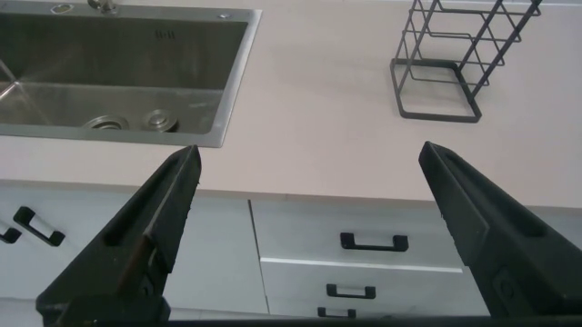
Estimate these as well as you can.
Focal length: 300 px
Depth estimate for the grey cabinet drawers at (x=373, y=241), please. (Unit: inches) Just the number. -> 18.9
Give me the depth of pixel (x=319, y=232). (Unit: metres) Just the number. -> 0.461
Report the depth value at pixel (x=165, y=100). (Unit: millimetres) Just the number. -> 743
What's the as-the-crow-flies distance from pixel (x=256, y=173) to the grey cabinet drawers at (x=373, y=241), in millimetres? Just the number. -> 232
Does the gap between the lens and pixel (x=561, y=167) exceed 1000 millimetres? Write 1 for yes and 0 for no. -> 0
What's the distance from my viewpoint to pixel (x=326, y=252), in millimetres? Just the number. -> 525
